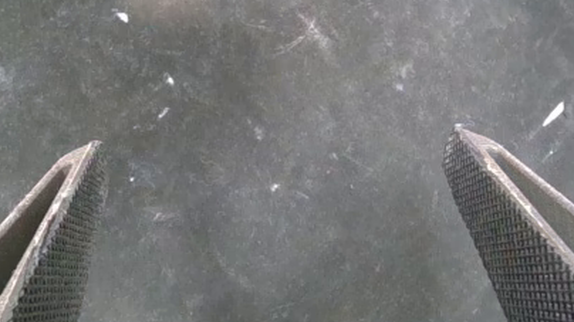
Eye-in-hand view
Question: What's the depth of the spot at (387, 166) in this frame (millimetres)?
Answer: Approx. 256 mm

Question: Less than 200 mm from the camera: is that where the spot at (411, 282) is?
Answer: Nope

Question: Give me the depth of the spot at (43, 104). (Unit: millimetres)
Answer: Approx. 192 mm

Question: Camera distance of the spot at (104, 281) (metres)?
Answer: Approx. 0.195 m

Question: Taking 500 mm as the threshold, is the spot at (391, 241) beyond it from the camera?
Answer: Nope

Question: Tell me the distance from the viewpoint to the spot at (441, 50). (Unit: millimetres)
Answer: Approx. 277 mm

